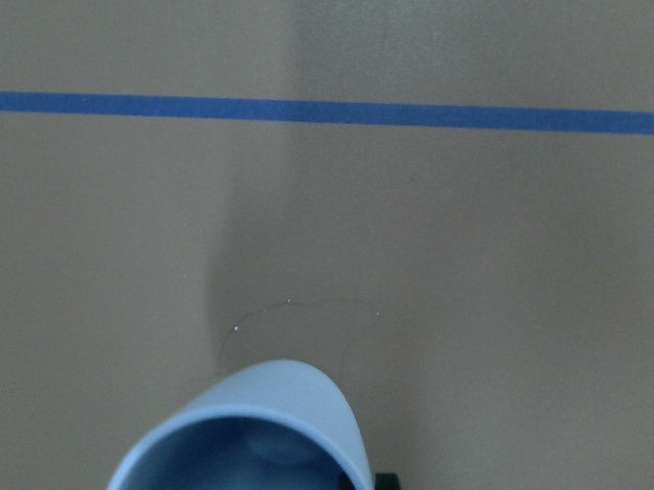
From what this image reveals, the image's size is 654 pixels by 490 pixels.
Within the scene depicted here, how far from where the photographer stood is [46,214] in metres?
0.250

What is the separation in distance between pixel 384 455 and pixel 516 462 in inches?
2.54

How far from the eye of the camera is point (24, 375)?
0.257 metres

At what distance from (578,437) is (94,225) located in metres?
0.266

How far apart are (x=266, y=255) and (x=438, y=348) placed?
0.098 m

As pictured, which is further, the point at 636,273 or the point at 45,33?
the point at 45,33

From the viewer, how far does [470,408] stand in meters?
0.232

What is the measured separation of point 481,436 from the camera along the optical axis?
9.16 inches

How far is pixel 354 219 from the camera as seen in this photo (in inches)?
9.19

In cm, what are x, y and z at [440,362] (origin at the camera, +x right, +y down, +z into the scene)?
(5.6, 5.9, 23.3)

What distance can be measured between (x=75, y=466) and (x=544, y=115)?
303 millimetres

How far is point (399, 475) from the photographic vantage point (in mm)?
238

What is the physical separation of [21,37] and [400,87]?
0.653 ft

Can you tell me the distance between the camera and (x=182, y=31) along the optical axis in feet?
0.778

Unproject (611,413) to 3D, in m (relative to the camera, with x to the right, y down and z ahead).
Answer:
(0.136, 0.082, 0.225)

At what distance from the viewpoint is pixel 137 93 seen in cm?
24.2

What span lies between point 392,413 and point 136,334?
13.9cm

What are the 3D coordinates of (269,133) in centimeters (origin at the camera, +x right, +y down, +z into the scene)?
(-2.9, -5.5, 23.6)

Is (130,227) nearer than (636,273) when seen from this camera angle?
No

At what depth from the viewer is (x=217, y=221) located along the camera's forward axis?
24.1cm
